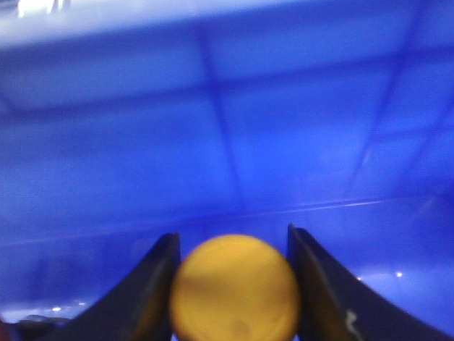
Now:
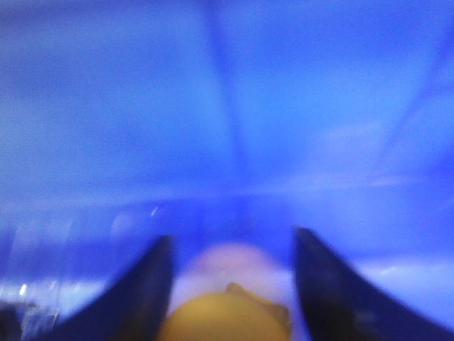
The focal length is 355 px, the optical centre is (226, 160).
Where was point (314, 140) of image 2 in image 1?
[295, 175]
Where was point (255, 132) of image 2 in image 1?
[249, 170]
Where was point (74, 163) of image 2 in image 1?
[102, 199]
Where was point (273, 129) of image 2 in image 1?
[263, 168]
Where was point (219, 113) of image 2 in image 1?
[221, 158]
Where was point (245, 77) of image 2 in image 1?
[241, 134]
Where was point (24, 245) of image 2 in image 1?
[56, 270]
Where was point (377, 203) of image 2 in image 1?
[349, 222]
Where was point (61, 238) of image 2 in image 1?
[87, 262]
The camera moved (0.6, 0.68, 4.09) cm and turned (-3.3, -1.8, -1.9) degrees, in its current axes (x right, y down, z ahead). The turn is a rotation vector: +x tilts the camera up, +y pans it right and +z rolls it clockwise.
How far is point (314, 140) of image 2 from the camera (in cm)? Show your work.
Match in image 1: (295, 175)
Lens distortion: small
Without the rotation = (295, 175) rotated by (3.3, 1.8, 1.9) degrees = (306, 157)
Disparity in y = 157 − 140 = 17 px
Pixels from centre = 157 − 160 = -3 px
Depth = (focal length × move down − pixels from centre × move ahead) ÷ disparity = (355 × 0.68 − (-3) × 4.09) ÷ 17 = (241.4 − (-12.27)) ÷ 17 = 253.67 ÷ 17 = 14.9 cm
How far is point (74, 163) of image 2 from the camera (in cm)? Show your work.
Match in image 1: (102, 199)
Lens distortion: small
Without the rotation = (102, 199) rotated by (3.3, 1.8, 1.9) degrees = (114, 174)
Disparity in x = 114 − 74 = 40 px
Pixels from centre = 114 − 226 = -112 px
Depth = (focal length × move right − pixels from centre × move ahead) ÷ disparity = (355 × 0.6 − (-112) × 4.09) ÷ 40 = (213 − (-458.08)) ÷ 40 = 671.08 ÷ 40 = 16.8 cm
